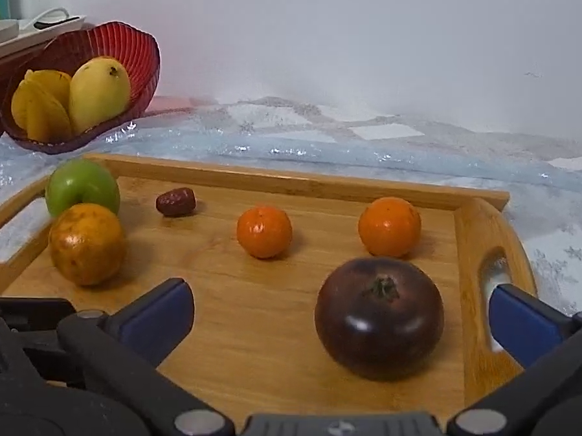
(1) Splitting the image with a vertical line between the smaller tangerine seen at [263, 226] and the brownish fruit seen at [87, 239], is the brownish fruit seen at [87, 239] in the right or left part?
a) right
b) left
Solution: b)
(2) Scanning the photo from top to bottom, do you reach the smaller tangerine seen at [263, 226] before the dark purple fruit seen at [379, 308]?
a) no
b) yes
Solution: b)
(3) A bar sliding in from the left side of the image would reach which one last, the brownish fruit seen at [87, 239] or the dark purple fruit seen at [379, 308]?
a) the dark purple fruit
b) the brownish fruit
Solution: a)
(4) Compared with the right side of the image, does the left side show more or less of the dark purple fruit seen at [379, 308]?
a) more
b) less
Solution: b)
